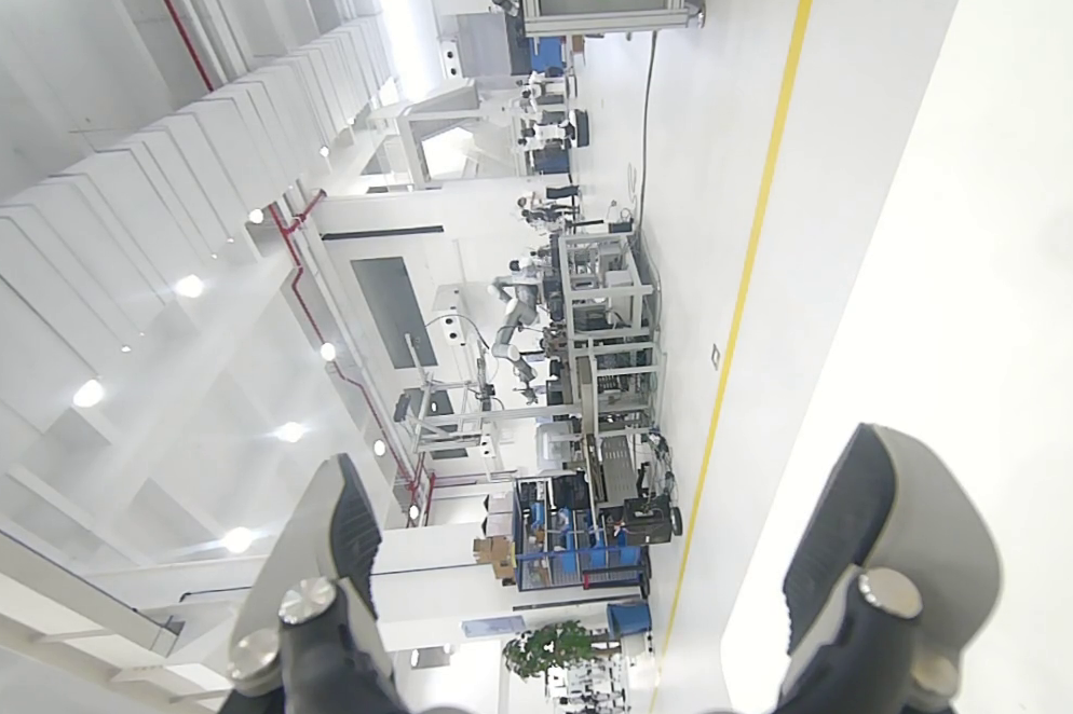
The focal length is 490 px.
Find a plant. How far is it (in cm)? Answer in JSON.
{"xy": [561, 643], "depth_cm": 574.1}
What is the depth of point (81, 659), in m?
4.157
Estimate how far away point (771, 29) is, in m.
1.843
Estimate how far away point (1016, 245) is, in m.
0.265
